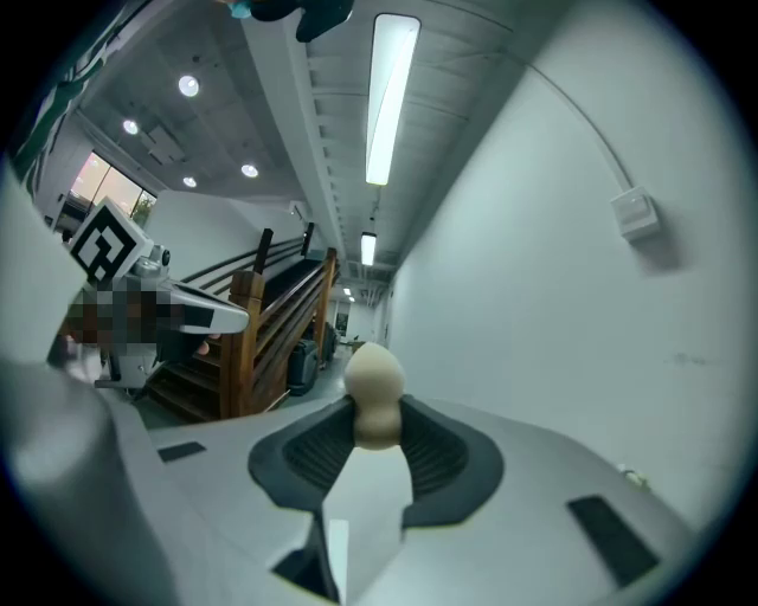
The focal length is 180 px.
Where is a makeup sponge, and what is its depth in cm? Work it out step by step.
Location: (376, 399)
Edges: (349, 395), (402, 395)
Size in pixels = 402 - 349 = 53 px
Real size ~ 3.1 cm
Distance from the camera = focal length * real size / size in pixels = 180 * 3.1 / 53 = 10.5 cm
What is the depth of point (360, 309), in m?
5.42
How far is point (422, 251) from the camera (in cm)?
181.8
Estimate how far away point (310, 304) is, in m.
2.55
